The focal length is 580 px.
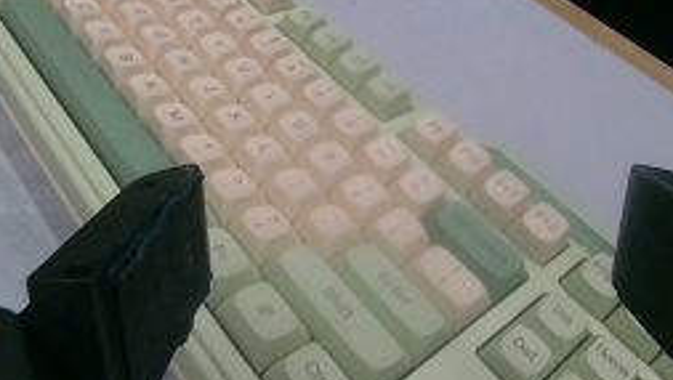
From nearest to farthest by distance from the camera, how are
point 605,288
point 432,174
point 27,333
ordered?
point 27,333 < point 605,288 < point 432,174

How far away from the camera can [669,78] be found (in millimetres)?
455

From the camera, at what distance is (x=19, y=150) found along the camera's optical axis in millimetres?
219

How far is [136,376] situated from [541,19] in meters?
0.430

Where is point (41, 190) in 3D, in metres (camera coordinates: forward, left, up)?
(0.208, 0.103, 0.000)

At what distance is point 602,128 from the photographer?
0.338 m

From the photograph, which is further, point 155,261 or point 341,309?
point 341,309

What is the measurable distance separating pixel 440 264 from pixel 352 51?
0.111 meters

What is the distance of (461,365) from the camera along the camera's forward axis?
169 millimetres

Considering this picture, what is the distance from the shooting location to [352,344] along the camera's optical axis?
0.524ft

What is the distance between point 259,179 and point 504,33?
268 millimetres

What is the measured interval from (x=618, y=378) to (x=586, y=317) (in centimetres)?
2.3

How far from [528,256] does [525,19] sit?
10.96 inches

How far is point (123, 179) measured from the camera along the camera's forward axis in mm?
190

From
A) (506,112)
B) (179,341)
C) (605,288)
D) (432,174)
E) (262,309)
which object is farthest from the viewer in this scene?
(506,112)

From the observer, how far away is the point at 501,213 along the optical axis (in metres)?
0.207

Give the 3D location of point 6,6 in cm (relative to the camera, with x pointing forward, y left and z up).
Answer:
(23.4, 13.1, 7.3)

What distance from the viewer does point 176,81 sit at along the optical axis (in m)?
0.227

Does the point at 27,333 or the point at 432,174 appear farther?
the point at 432,174

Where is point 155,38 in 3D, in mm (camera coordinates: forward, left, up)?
(237, 73, 61)

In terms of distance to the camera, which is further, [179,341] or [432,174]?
[432,174]

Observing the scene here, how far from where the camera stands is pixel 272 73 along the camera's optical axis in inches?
9.45

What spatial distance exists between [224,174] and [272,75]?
63mm
